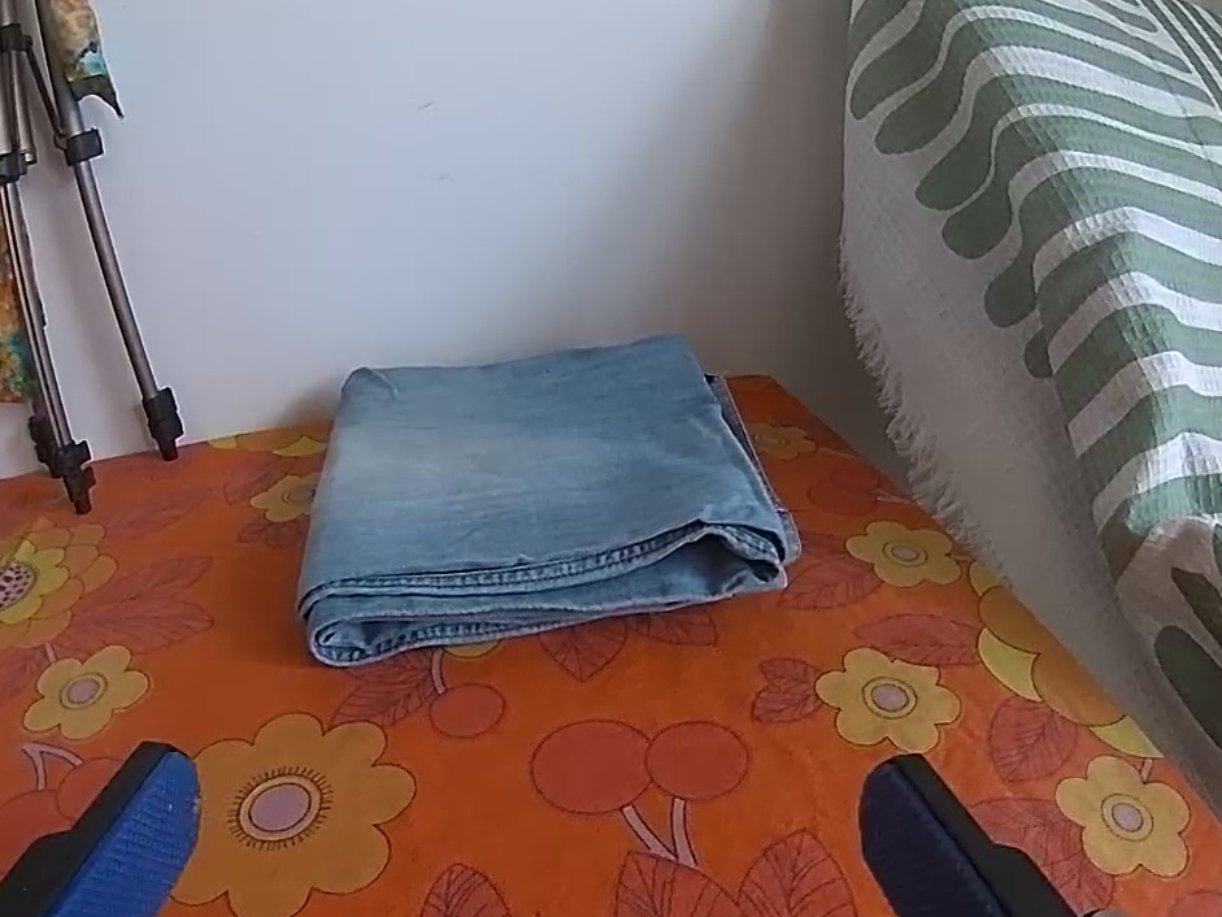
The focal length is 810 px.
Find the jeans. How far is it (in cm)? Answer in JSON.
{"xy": [539, 508], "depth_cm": 41.0}
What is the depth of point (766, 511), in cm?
37.3
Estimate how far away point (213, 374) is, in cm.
57.5
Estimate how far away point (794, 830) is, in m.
0.28
